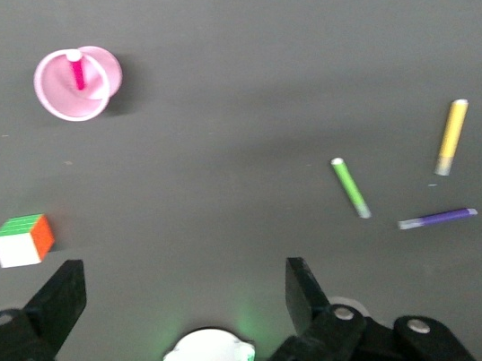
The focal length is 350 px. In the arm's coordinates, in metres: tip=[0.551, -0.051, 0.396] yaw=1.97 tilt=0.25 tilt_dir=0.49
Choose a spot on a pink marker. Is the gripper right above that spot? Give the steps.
Pink marker: at (74, 55)
Spot straight below the gripper: (194, 105)
Error right in the picture ≈ -0.136 m
Error up in the picture ≈ 0.088 m
Picture right, in the arm's axes = (cos(yaw), sin(yaw)) = (cos(1.97), sin(1.97)) = (-0.389, 0.921)
Picture up, in the arm's axes = (-sin(yaw), cos(yaw)) = (-0.921, -0.389)
Move = error right × picture right + error up × picture up = -0.136 × (-0.389, 0.921) + 0.088 × (-0.921, -0.389) = (-0.028, -0.159) m
Target = tip + move = (0.551, -0.051) + (-0.028, -0.159) = (0.523, -0.210) m
Length of the move = √((-0.028)² + (-0.159)²) = 0.161 m
Lined up (within 0.02 m)? 0.161 ≥ 0.02, so no
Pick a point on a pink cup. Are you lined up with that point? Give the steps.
Pink cup: at (58, 94)
Spot straight below the gripper: (194, 105)
Error right in the picture ≈ -0.185 m
Error up in the picture ≈ 0.033 m
Picture right, in the arm's axes = (cos(yaw), sin(yaw)) = (cos(1.97), sin(1.97)) = (-0.389, 0.921)
Picture up, in the arm's axes = (-sin(yaw), cos(yaw)) = (-0.921, -0.389)
Move = error right × picture right + error up × picture up = -0.185 × (-0.389, 0.921) + 0.033 × (-0.921, -0.389) = (0.042, -0.183) m
Target = tip + move = (0.551, -0.051) + (0.042, -0.183) = (0.593, -0.234) m
Length of the move = √(0.042² + (-0.183)²) = 0.188 m
Lined up (within 0.02 m)? 0.188 ≥ 0.02, so no
